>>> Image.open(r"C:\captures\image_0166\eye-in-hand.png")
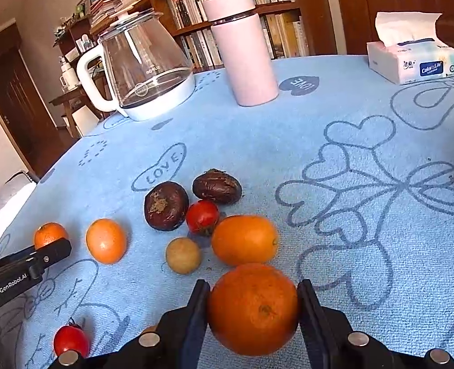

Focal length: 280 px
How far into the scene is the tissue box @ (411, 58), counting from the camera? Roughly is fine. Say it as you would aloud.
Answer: twenty-nine centimetres
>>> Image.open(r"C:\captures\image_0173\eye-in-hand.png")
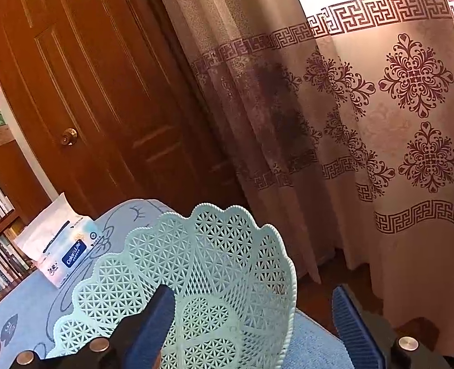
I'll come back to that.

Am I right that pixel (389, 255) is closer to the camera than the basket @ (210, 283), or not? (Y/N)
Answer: N
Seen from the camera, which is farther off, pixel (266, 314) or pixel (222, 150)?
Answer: pixel (222, 150)
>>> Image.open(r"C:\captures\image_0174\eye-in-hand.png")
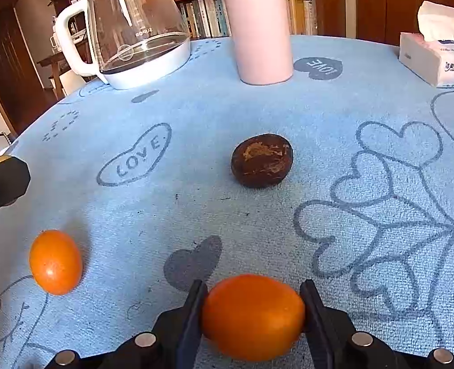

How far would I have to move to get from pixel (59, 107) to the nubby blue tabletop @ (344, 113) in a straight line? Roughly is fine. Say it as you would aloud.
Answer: forty-one centimetres
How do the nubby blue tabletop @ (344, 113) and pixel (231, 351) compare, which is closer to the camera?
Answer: pixel (231, 351)
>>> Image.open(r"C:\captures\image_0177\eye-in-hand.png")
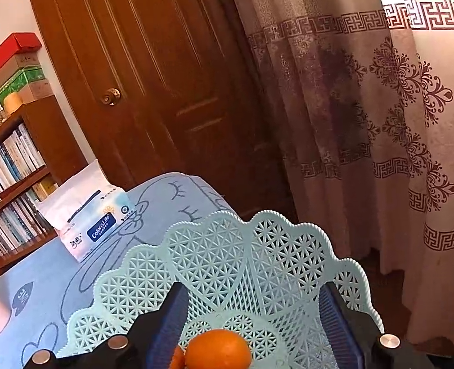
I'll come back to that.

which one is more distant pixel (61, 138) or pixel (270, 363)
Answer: pixel (61, 138)
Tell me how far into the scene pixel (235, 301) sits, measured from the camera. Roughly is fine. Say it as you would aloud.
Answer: twenty centimetres
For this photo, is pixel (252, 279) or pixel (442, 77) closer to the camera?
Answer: pixel (252, 279)
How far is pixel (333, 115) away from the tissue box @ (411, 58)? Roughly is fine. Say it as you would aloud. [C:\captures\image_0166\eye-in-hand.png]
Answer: sixteen centimetres
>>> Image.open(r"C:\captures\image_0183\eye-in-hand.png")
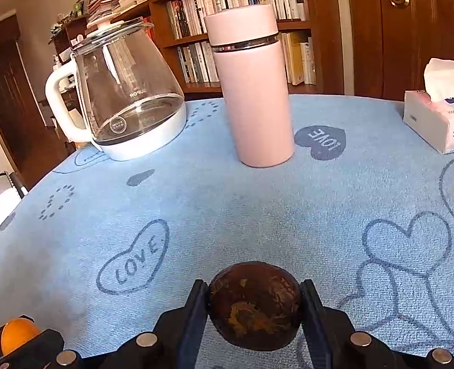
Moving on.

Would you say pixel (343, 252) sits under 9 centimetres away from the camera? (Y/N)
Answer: N
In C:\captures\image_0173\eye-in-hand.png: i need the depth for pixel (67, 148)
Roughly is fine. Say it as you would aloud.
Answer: one hundred five centimetres
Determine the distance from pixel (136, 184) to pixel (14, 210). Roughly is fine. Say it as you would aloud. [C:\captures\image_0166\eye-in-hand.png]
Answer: one hundred sixty-seven centimetres
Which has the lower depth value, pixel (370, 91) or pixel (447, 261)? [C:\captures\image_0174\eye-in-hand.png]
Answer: pixel (447, 261)
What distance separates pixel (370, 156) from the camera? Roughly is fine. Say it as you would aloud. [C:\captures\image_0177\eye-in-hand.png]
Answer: seventy-one centimetres
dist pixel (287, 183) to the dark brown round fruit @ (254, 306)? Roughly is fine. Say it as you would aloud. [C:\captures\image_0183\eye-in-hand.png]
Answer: seventeen centimetres
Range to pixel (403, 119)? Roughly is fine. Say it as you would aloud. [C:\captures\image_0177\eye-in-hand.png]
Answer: fifty-eight centimetres
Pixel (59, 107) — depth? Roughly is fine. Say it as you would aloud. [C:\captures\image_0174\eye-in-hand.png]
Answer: thirty-eight centimetres
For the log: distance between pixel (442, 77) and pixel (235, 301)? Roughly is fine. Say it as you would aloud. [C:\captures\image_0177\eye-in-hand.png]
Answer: thirty-eight centimetres
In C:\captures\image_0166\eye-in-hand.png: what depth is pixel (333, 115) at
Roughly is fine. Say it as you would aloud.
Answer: twenty-nine centimetres
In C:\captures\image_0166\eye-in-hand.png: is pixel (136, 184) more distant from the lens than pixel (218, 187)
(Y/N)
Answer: Y
